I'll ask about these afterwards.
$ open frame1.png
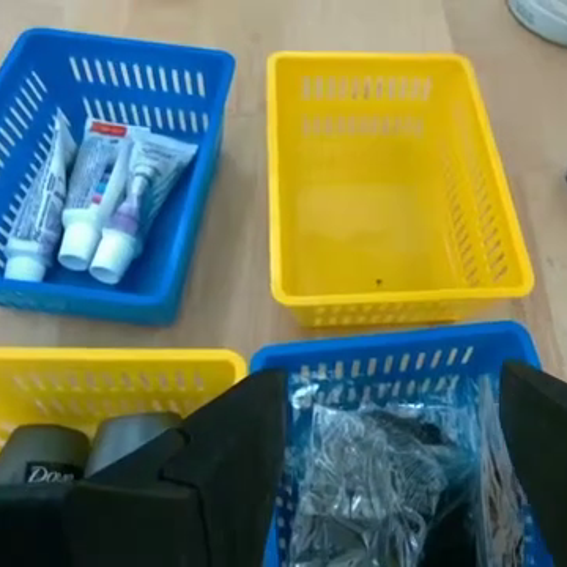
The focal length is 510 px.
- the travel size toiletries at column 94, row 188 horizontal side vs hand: Left
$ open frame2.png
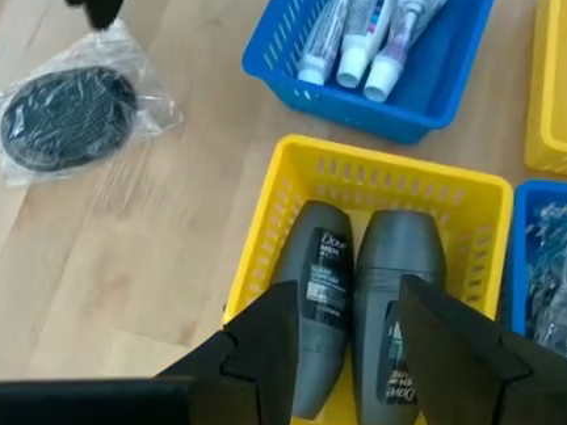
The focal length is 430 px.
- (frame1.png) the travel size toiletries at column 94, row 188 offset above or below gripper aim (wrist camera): 1.4cm up
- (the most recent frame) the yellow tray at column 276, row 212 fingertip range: 11.0cm
